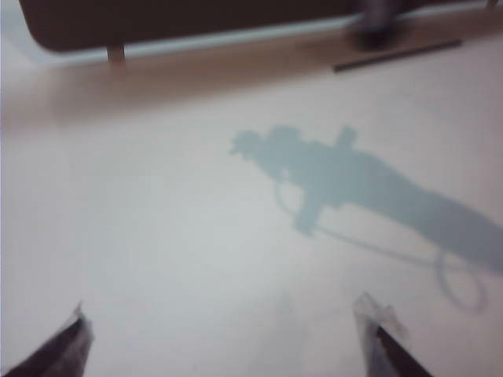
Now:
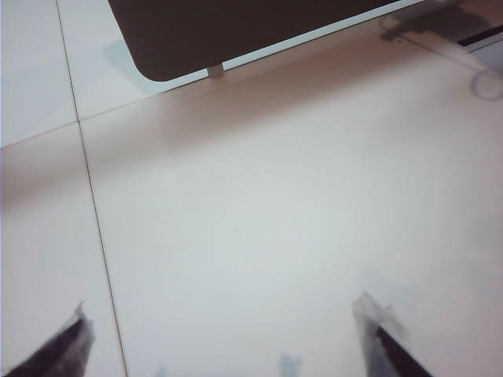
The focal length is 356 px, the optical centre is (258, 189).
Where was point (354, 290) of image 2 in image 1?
[233, 247]
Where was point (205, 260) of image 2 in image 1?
[93, 221]
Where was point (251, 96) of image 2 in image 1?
[152, 84]
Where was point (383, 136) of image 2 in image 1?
[268, 130]
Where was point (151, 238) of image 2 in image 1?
[33, 199]
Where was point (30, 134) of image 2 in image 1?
out of view
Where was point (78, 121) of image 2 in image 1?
out of view
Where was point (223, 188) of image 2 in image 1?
[117, 160]
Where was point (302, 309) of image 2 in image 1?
[187, 262]
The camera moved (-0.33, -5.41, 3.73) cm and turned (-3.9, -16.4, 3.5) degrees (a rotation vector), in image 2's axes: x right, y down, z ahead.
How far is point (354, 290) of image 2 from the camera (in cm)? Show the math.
Same point in image 1: (233, 247)
Lens distortion: small
Without the rotation = (233, 247) rotated by (3.9, 16.4, -3.5) degrees = (339, 222)
Disparity in y = 222 − 290 = -68 px
Pixels from centre = 222 − 189 = 33 px
Depth = (focal length × move down − pixels from centre × move ahead) / disparity = (356 × (-5.41) − 33 × 3.73) / (-68) = (-1925.96 − 123.09) / (-68) = -2049.05 / (-68) = 30.1 cm
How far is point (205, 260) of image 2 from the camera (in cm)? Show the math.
Same point in image 1: (93, 221)
Lens distortion: small
Without the rotation = (93, 221) rotated by (3.9, 16.4, -3.5) degrees = (207, 201)
Disparity in y = 201 − 260 = -59 px
Pixels from centre = 201 − 189 = 12 px
Depth = (focal length × move down − pixels from centre × move ahead) / disparity = (356 × (-5.41) − 12 × 3.73) / (-59) = (-1925.96 − 44.76) / (-59) = -1970.72 / (-59) = 33.4 cm
